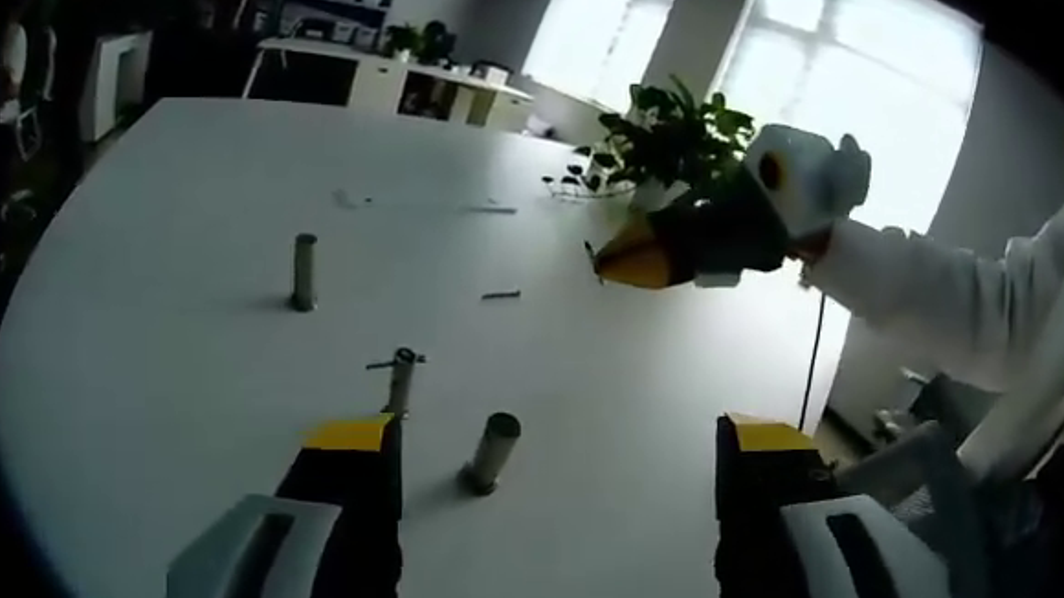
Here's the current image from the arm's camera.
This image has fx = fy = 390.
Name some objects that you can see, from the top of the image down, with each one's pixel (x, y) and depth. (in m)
1. green potted plant: [404, 41]; 2.820 m
2. green potted plant: [437, 44]; 3.317 m
3. white desk: [378, 83]; 2.519 m
4. green potted plant: [672, 143]; 0.838 m
5. gray metal cylinder: [303, 281]; 0.273 m
6. gray metal cylinder: [404, 360]; 0.211 m
7. gray metal cylinder: [501, 433]; 0.190 m

